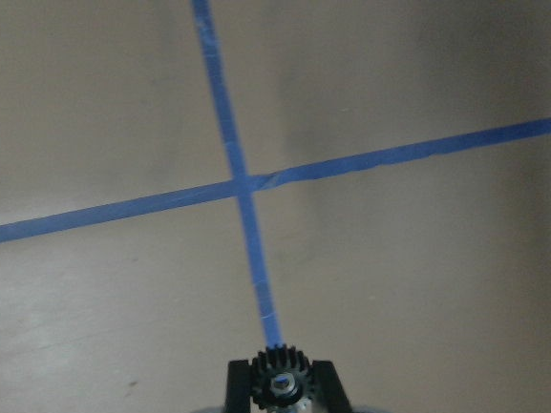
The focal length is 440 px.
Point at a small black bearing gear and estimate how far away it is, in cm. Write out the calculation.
Pixel: (282, 379)
Edge pixels: (252, 384), (311, 376)
Apparent size = sqrt((311 - 252)^2 + (384 - 376)^2) = 60 px
True size ≈ 1.9 cm
Depth = focal length * true size / apparent size = 440 * 1.9 / 60 = 13.9 cm
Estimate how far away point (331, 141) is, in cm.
27.1
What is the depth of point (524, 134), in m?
0.284
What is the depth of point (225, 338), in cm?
28.5
